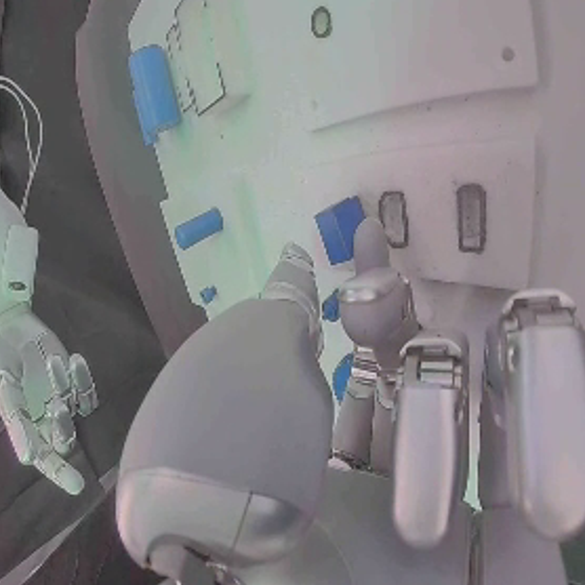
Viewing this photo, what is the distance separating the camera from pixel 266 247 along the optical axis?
22.1cm

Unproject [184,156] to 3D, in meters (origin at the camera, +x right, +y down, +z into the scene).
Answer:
(-0.105, -0.104, 0.254)

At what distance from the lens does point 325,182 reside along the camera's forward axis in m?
0.15

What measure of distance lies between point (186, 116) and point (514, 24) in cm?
24.3

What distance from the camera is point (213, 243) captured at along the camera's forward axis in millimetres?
253

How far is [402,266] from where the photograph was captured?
0.14 meters

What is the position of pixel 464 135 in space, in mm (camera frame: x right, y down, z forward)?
(70, -53, 98)

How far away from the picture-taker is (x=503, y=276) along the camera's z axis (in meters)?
0.10

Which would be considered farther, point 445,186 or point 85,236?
point 85,236

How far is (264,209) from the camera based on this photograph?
0.20 m

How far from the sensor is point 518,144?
8.0 centimetres

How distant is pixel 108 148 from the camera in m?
0.44

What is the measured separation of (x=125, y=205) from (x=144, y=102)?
1.044 feet

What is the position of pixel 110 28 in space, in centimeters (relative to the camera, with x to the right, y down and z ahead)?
(-25.7, -28.9, 28.9)

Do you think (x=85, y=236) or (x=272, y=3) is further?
(x=85, y=236)

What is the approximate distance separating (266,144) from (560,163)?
6.38 inches

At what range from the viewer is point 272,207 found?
0.20 metres

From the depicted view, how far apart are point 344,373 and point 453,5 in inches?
7.04

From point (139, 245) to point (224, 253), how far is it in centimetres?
33.3

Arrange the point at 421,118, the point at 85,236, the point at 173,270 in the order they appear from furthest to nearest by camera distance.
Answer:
the point at 85,236
the point at 173,270
the point at 421,118

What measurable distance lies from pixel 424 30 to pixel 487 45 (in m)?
0.03

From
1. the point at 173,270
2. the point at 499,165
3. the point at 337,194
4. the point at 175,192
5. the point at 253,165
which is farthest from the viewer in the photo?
the point at 173,270
